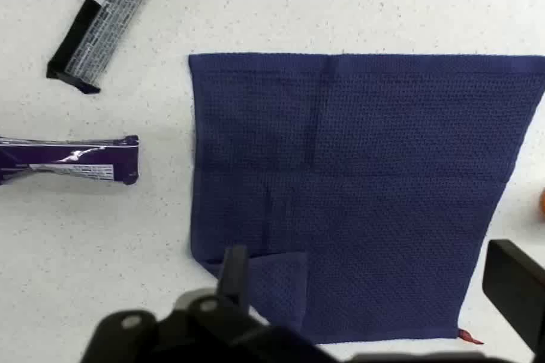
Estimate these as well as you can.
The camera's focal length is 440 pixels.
<question>From the camera, how far is the blue cloth?</question>
<answer>~46.0cm</answer>
<question>Would a ruler show the blue cloth as wider than 50cm? Answer yes or no.</question>
<answer>no</answer>
<question>What's the as-the-crow-flies distance from the purple wrapped bar located at x=56, y=161 to the blue cloth located at x=365, y=180?</question>
<answer>~29.9cm</answer>
<question>Could you estimate how far the purple wrapped bar is from the camera?</question>
<answer>~39.8cm</answer>
